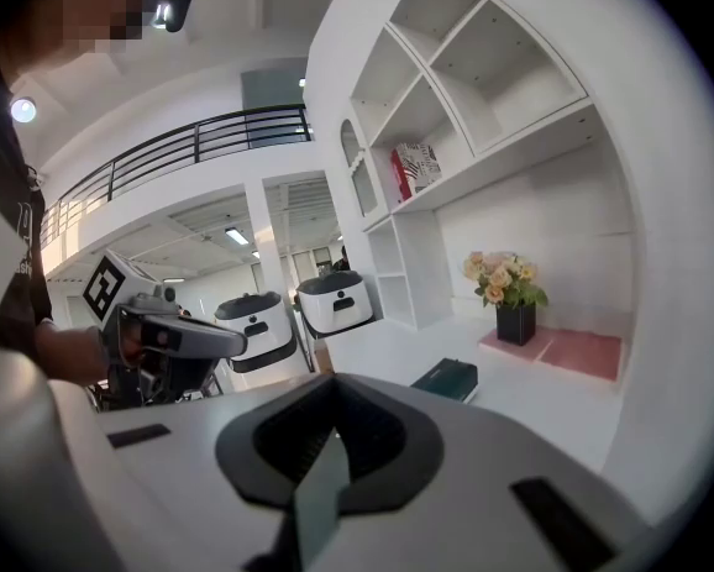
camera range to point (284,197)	2562 millimeters
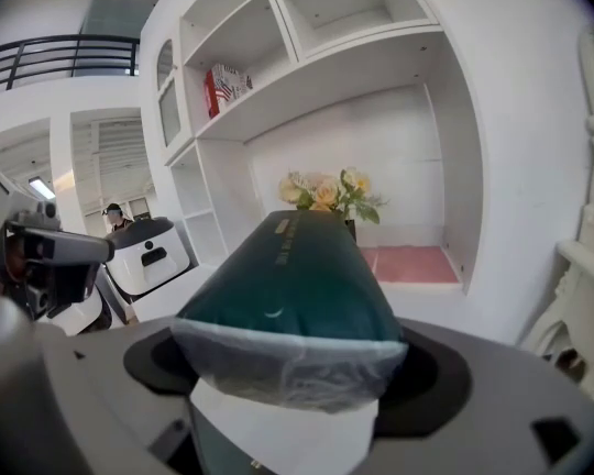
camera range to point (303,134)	541 millimeters
